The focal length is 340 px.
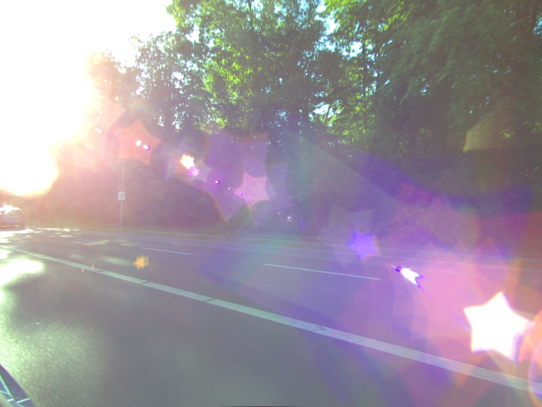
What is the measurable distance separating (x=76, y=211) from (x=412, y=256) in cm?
4181

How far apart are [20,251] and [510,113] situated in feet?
56.7

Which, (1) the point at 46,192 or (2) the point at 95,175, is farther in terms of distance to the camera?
(1) the point at 46,192

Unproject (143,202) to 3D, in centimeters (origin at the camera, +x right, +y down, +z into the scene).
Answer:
(-1158, -10, 3048)

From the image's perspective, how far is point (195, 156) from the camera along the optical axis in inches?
1051

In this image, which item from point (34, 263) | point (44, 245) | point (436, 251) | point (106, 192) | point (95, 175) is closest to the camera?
point (34, 263)

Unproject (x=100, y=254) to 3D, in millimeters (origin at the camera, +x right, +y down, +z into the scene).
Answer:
(-5499, 1592, 10747)

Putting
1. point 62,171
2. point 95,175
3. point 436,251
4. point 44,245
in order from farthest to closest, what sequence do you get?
point 62,171, point 95,175, point 44,245, point 436,251

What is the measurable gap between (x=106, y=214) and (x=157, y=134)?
914cm

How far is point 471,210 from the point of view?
12924mm

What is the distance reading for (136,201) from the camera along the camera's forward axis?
33.0m

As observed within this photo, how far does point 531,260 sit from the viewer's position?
28.6 ft

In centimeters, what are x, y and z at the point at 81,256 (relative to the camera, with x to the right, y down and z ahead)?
(-592, 160, 1043)

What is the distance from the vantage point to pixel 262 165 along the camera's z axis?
2967cm

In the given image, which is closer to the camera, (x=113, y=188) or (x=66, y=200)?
(x=113, y=188)

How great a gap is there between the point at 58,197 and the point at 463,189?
42.6 metres

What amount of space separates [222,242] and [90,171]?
3046cm

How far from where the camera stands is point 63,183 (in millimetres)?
41714

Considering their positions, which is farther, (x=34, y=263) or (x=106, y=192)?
(x=106, y=192)

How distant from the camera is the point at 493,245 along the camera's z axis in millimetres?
12781

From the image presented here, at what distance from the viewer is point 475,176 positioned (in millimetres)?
13973

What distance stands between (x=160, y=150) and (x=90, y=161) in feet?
39.4

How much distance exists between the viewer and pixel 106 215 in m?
32.9
